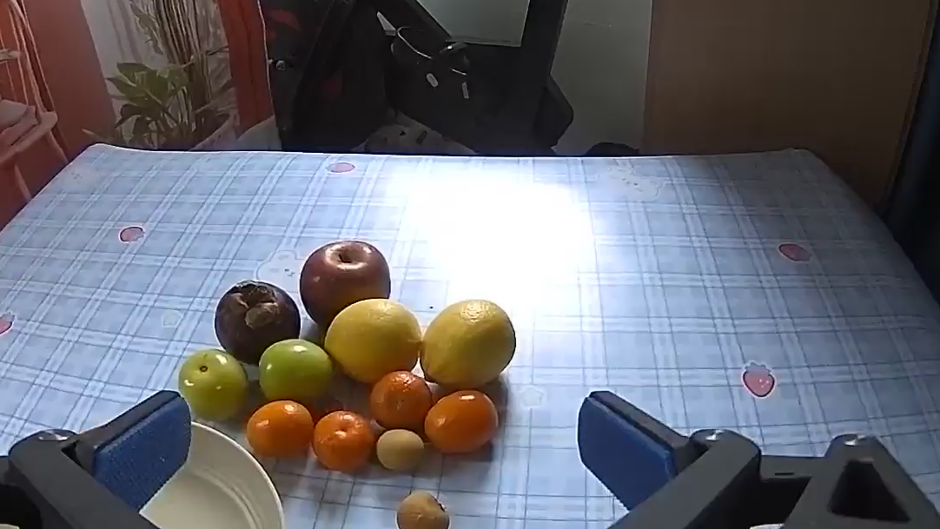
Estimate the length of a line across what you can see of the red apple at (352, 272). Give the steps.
Actual span ≈ 6.5 cm
Edge pixels: (301, 297), (385, 258)
Apparent span = √((385 - 301)² + (297 - 258)²) = 93 px
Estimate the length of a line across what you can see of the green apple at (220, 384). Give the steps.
Actual span ≈ 4.6 cm
Edge pixels: (178, 384), (248, 384)
Apparent span = 248 - 178 = 70 px
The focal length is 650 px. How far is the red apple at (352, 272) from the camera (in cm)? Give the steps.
Distance = focal length · actual span / apparent span = 650 · 6.5 / 93 = 45.4 cm
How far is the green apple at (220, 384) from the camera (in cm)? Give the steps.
Distance = focal length · actual span / apparent span = 650 · 4.6 / 70 = 42.7 cm
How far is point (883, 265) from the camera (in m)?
0.445
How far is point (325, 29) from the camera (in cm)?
130.4
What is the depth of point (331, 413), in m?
0.382
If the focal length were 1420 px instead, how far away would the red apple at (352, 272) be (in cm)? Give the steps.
Distance = focal length · actual span / apparent span = 1420 · 6.5 / 93 = 99.2 cm
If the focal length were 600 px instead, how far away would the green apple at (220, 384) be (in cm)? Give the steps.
Distance = focal length · actual span / apparent span = 600 · 4.6 / 70 = 39.4 cm
